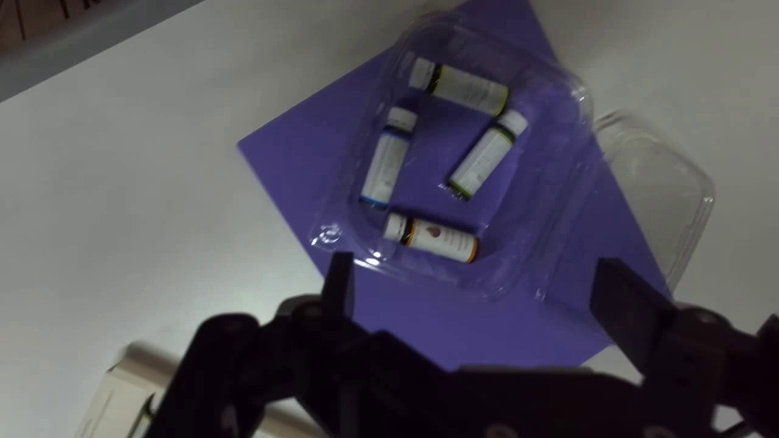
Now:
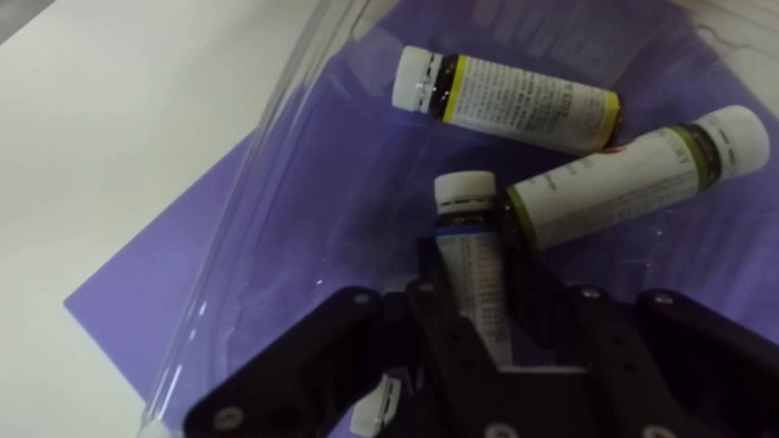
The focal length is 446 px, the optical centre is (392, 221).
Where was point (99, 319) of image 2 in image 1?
[254, 154]
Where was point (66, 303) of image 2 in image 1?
[238, 143]
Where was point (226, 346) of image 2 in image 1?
[318, 178]
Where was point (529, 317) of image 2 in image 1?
on the gripper
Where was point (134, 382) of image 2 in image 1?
[268, 188]
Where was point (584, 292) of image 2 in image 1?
on the gripper
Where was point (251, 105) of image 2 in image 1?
[350, 58]
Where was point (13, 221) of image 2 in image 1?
[212, 93]
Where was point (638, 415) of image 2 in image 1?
on the gripper
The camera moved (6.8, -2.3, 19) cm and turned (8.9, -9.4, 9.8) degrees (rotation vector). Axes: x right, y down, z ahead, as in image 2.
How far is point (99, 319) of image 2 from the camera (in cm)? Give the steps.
In image 1: (254, 154)
Lens distortion: small
Corrected for the turn = (254, 154) rotated by (-8.9, 9.4, -9.8) degrees = (328, 242)
Parallax in x = 328 - 99 = 229 px
Pixels from centre = 328 - 392 = -64 px
Depth = (focal length * move right - pixels from centre * move ahead) / parallax = (446 * 6.8 - (-64) * 19) / 229 = (3032.8 - (-1216)) / 229 = 4248.8 / 229 = 18.6 cm
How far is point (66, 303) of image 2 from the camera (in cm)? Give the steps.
In image 1: (238, 143)
Lens distortion: small
Corrected for the turn = (238, 143) rotated by (-8.9, 9.4, -9.8) degrees = (313, 234)
Parallax in x = 313 - 66 = 247 px
Pixels from centre = 313 - 392 = -79 px
Depth = (focal length * move right - pixels from centre * move ahead) / parallax = (446 * 6.8 - (-79) * 19) / 247 = (3032.8 - (-1501)) / 247 = 4533.8 / 247 = 18.4 cm
